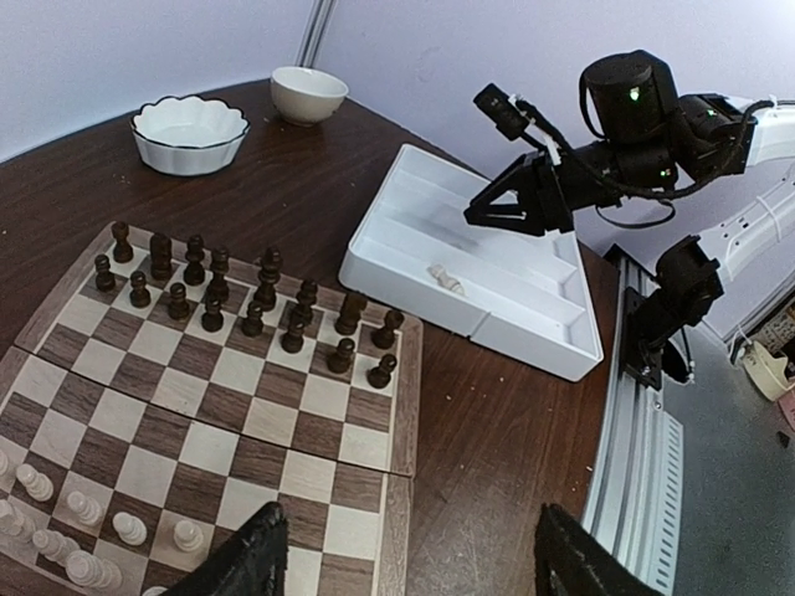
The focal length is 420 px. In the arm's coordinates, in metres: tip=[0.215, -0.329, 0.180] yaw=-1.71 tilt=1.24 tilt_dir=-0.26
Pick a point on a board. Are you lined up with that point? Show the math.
Board: pixel (232, 381)
Spot straight below the gripper: (320, 588)
Gap right in the picture: about -0.074 m
Gap up in the picture: about 0.116 m
Picture right, in the arm's axes = (cos(yaw), sin(yaw)) = (cos(-1.71), sin(-1.71)) = (-0.139, -0.990)
Picture up, in the arm's axes = (-sin(yaw), cos(yaw)) = (0.990, -0.139)
Move = gap right * picture right + gap up * picture up = -0.074 * (-0.139, -0.990) + 0.116 * (0.990, -0.139) = (0.125, 0.057) m
Target = tip + move = (0.215, -0.329) + (0.125, 0.057) = (0.340, -0.272) m
Length of the move = sqrt(0.125^2 + 0.057^2) = 0.137 m
Lined up (within 0.02 m)? 0.137 >= 0.02, so no
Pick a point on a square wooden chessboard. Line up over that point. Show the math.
Square wooden chessboard: pixel (153, 415)
Spot straight below the gripper: (320, 588)
Gap right in the picture: about -0.115 m
Gap up in the picture: about 0.078 m
Picture right, in the arm's axes = (cos(yaw), sin(yaw)) = (cos(-1.71), sin(-1.71)) = (-0.139, -0.990)
Picture up, in the arm's axes = (-sin(yaw), cos(yaw)) = (0.990, -0.139)
Move = gap right * picture right + gap up * picture up = -0.115 * (-0.139, -0.990) + 0.078 * (0.990, -0.139) = (0.093, 0.103) m
Target = tip + move = (0.215, -0.329) + (0.093, 0.103) = (0.308, -0.226) m
Length of the move = sqrt(0.093^2 + 0.103^2) = 0.139 m
Lined up before the move (within 0.02 m)? 0.139 >= 0.02, so no
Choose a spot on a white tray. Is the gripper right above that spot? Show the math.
White tray: pixel (526, 307)
Spot straight below the gripper: (320, 588)
Gap right in the picture: about 0.192 m
Gap up in the picture: about 0.302 m
Picture right, in the arm's axes = (cos(yaw), sin(yaw)) = (cos(-1.71), sin(-1.71)) = (-0.139, -0.990)
Picture up, in the arm's axes = (-sin(yaw), cos(yaw)) = (0.990, -0.139)
Move = gap right * picture right + gap up * picture up = 0.192 * (-0.139, -0.990) + 0.302 * (0.990, -0.139) = (0.272, -0.232) m
Target = tip + move = (0.215, -0.329) + (0.272, -0.232) = (0.487, -0.561) m
Length of the move = sqrt(0.272^2 + (-0.232)^2) = 0.358 m
Lined up (within 0.02 m)? 0.358 >= 0.02, so no
